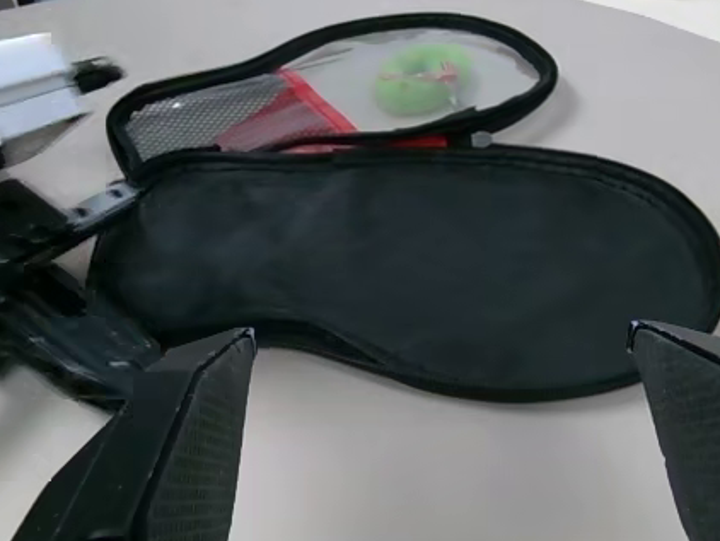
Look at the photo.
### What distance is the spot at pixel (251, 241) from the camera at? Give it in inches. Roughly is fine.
Approx. 12 inches.

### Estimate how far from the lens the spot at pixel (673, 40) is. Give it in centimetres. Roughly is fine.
Approx. 49 centimetres.

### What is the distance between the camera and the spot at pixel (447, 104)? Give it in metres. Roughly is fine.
Approx. 0.42 metres.

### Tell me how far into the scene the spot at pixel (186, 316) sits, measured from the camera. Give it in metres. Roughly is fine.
Approx. 0.27 metres.

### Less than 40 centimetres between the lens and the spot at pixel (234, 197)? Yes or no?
Yes.

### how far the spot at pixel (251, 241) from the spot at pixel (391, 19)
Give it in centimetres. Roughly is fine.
Approx. 28 centimetres.

